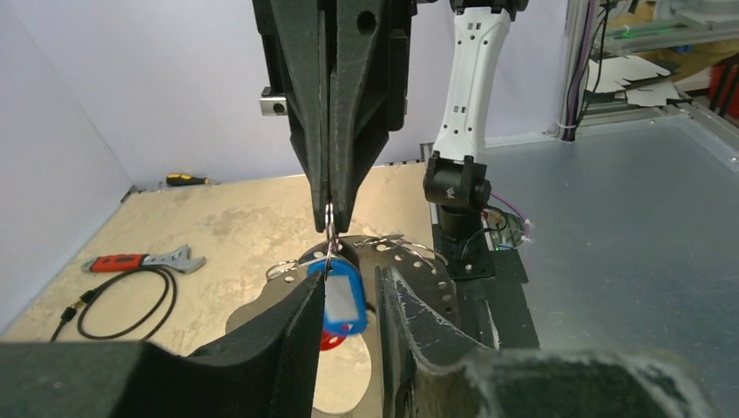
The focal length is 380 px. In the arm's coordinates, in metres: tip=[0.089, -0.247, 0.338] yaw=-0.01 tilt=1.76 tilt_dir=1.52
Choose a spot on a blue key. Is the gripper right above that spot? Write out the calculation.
Blue key: at (345, 315)
Where the gripper would land: (355, 273)
Offset right in the image ≈ -0.006 m
Offset up in the image ≈ -0.012 m
Image right, in the arm's axes = (cos(yaw), sin(yaw)) = (cos(-0.01), sin(-0.01)) = (1.000, -0.010)
Image up, in the arm's axes = (-sin(yaw), cos(yaw)) = (0.010, 1.000)
Move = offset right × image right + offset up × image up = -0.006 × (1.000, -0.010) + (-0.012) × (0.010, 1.000) = (-0.006, -0.012) m
Target = tip + move = (0.089, -0.247) + (-0.006, -0.012) = (0.083, -0.259) m
Distance to move = √((-0.006)² + (-0.012)²) = 0.013 m
Lined up (within 0.02 m)? 0.013 < 0.02, so yes
